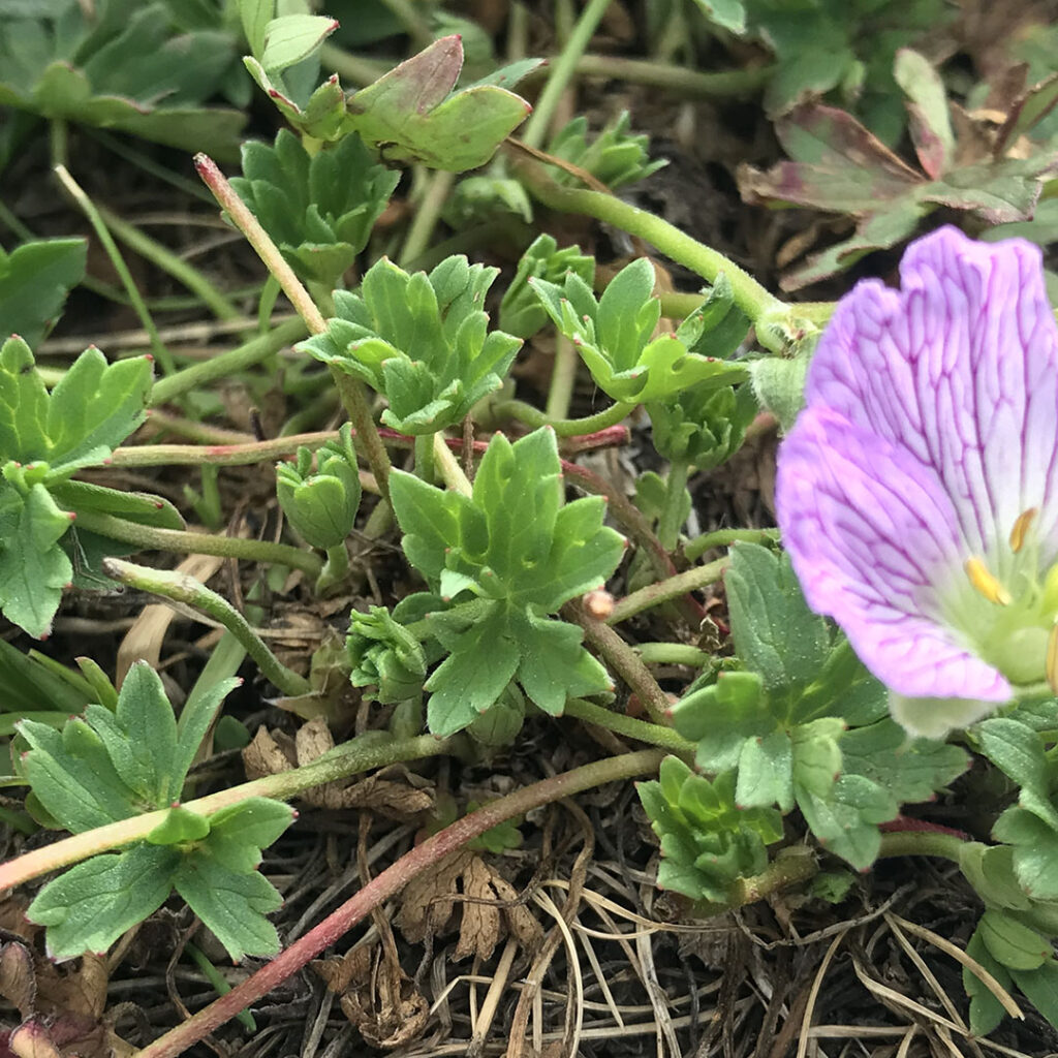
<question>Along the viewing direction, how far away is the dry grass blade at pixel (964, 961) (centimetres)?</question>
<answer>~9.5 cm</answer>
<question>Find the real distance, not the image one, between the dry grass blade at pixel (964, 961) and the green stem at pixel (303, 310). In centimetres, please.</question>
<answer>~5.1 cm</answer>
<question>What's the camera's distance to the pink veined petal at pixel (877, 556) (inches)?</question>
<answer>~3.1 in</answer>
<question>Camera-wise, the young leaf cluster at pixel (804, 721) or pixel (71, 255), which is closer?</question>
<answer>The young leaf cluster at pixel (804, 721)</answer>
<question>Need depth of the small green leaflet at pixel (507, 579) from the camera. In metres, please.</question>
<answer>~0.090 m</answer>
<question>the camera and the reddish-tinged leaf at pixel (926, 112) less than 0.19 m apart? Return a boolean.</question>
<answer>True</answer>
